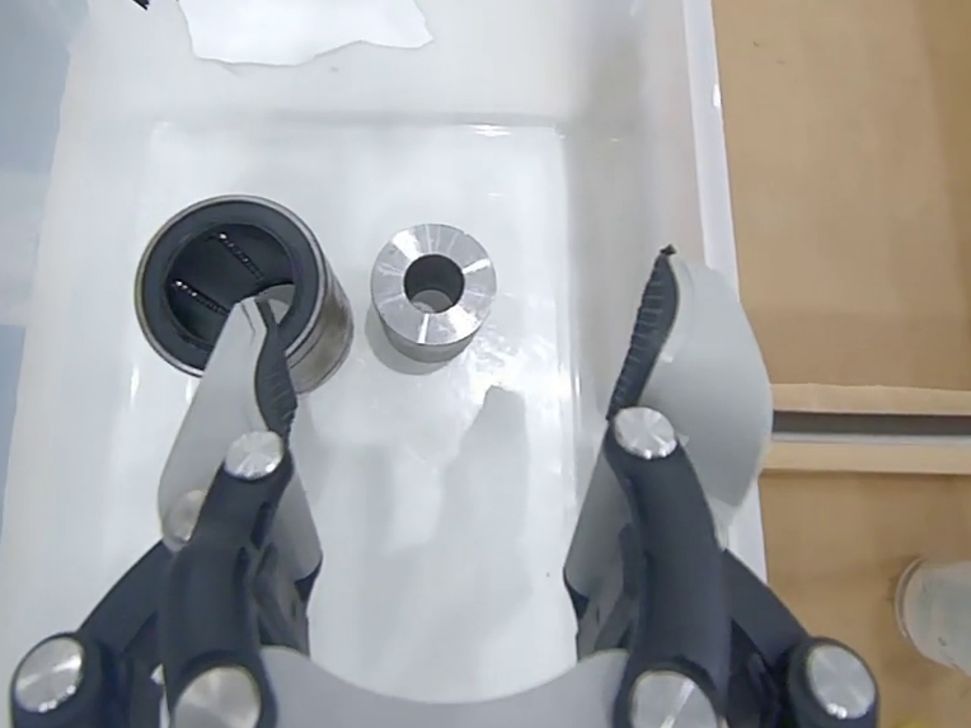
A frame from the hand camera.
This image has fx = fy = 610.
estimated width of the polished steel bushing (m) ... 0.038
the black-and-steel cylindrical bearing depth value (m) ... 0.163
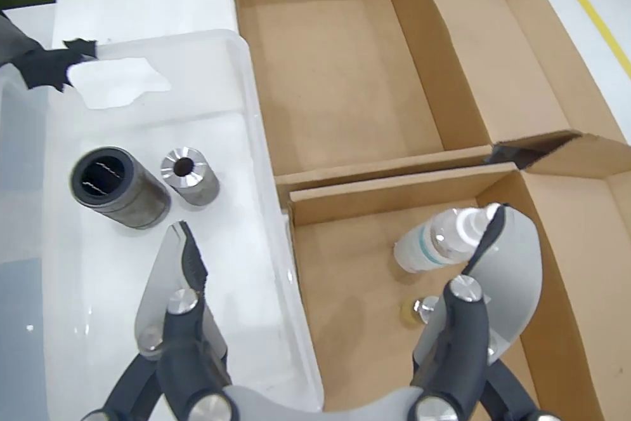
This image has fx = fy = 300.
estimated width of the smaller silver collet (m) ... 0.036
the white-capped bottle depth value (m) ... 0.215
